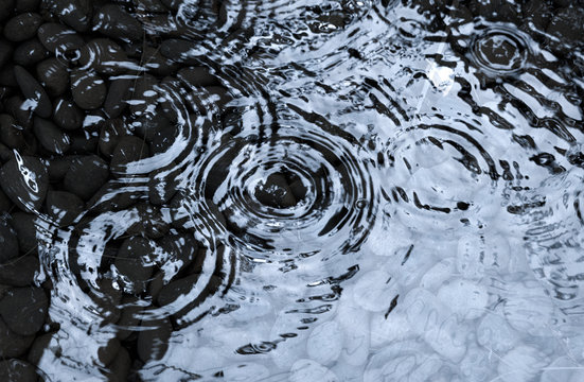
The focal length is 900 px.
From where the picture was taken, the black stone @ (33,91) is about 665 millimeters away.
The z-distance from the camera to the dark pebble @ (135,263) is 642 millimeters.
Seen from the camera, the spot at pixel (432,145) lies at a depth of 686 millimeters.
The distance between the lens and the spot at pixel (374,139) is 688 millimeters.
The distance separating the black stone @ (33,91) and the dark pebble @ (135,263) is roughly 149 millimeters.
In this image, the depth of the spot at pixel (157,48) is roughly 692 millimeters.
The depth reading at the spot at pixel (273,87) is 696 millimeters.
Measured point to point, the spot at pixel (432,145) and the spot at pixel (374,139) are 44 millimeters apart.
